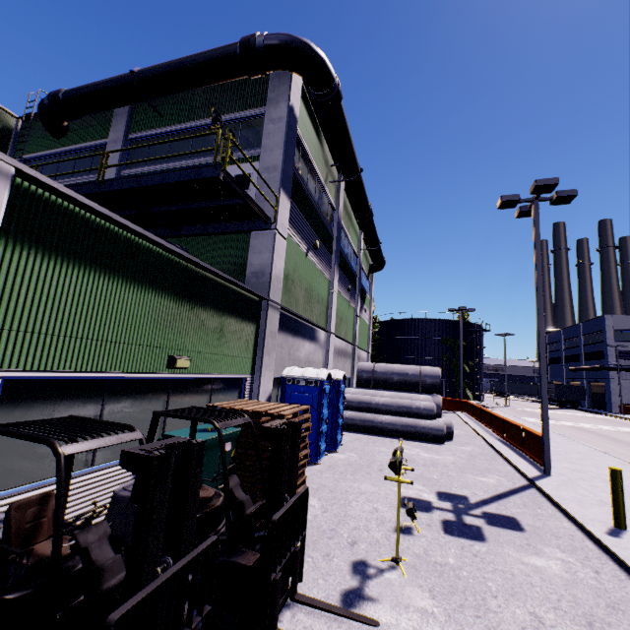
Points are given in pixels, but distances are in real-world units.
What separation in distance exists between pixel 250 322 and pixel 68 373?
5379 millimetres

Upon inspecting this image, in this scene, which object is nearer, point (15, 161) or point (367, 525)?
point (15, 161)

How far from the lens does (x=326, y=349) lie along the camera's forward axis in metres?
17.8

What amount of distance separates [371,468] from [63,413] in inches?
331

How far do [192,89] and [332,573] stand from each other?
51.9 feet

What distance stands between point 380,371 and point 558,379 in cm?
6529

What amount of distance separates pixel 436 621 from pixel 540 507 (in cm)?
580

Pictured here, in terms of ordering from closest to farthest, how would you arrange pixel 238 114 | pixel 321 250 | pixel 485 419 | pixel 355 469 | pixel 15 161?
pixel 15 161 → pixel 355 469 → pixel 238 114 → pixel 321 250 → pixel 485 419

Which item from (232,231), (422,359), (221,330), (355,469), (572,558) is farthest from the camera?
(422,359)

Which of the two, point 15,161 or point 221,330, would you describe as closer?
point 15,161

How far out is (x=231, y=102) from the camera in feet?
42.1

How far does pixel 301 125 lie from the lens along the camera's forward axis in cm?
1353

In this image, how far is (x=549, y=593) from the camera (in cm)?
459

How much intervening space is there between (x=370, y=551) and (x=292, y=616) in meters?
1.97

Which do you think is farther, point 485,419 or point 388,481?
point 485,419

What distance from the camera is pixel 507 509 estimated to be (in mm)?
7551

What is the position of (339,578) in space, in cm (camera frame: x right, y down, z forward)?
(35, 381, 455)

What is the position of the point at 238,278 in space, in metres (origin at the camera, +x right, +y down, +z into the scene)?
(-2.70, -1.31, 11.16)

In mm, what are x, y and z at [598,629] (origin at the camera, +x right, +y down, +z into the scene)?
(3573, 3957, 3963)

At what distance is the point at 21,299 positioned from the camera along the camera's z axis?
4.10 meters

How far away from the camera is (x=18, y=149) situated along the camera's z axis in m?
16.9

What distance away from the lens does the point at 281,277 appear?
11.3 m

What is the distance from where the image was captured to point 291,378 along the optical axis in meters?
10.7
